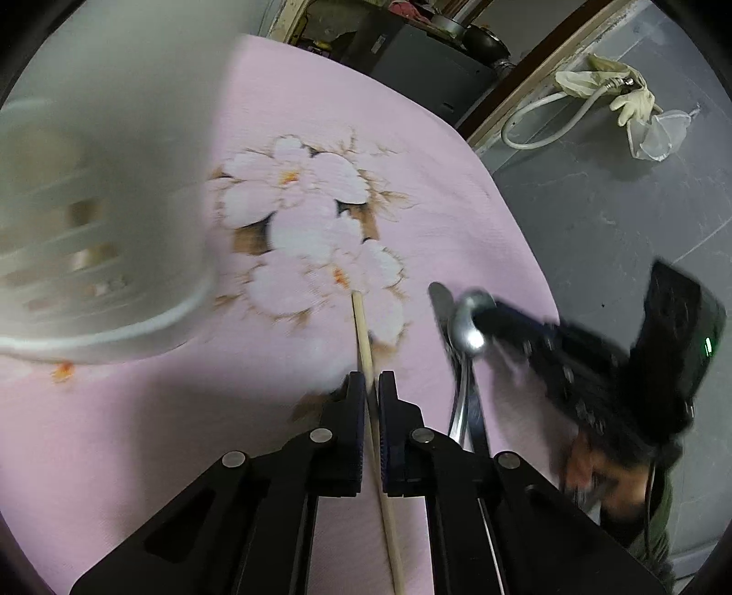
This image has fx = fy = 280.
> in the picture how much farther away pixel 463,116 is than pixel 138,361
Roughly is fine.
roughly 93 cm
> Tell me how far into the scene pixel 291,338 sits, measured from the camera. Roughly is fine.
roughly 12 cm
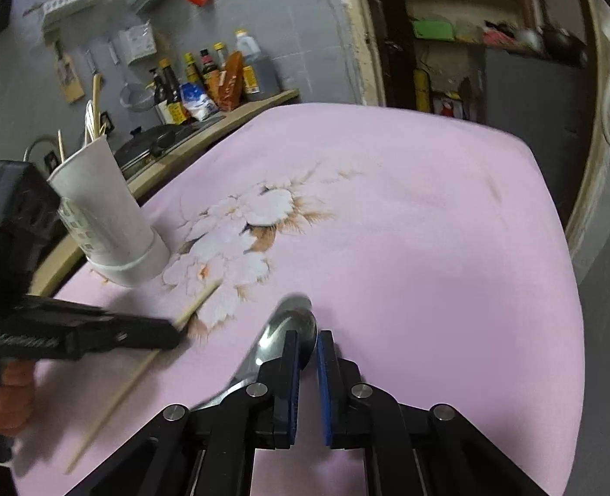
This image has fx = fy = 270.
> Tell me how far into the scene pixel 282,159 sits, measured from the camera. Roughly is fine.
roughly 31 cm
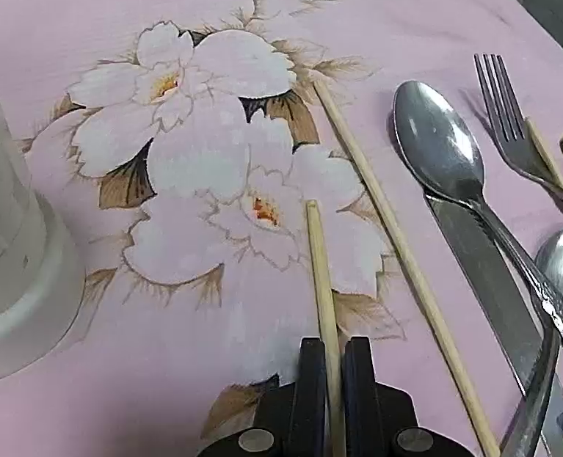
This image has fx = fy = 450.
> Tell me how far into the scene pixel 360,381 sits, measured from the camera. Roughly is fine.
roughly 10 cm
